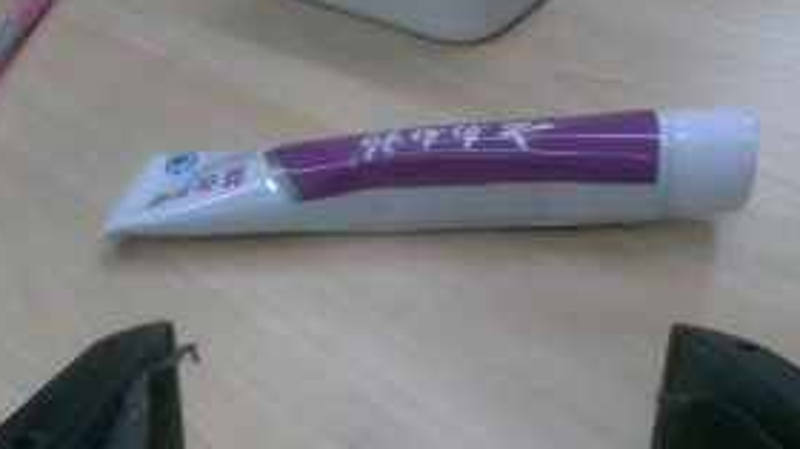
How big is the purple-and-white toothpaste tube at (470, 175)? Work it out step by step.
Actual size ~ 19.3 cm
Edge pixels: (122, 196), (755, 159)
Apparent size = sqrt((755 - 122)**2 + (196 - 159)**2) = 634 px
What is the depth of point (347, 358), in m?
0.177
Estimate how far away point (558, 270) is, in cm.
18.2
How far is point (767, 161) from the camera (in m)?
0.192
